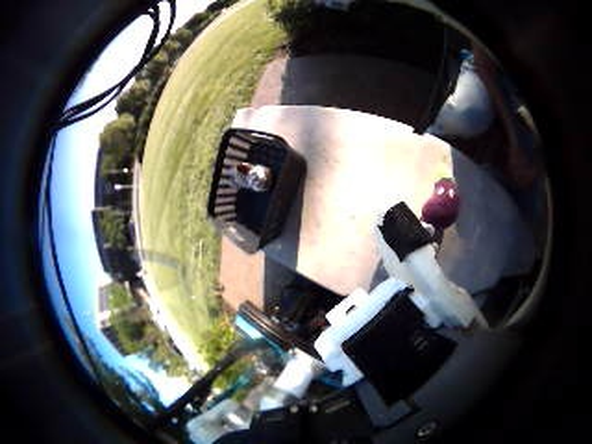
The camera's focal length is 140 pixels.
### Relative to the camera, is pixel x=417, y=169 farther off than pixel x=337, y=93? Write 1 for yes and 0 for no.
0

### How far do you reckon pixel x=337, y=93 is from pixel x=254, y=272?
Estimated: 176.4 centimeters.

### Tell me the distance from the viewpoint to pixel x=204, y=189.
That's 163.0 centimeters.

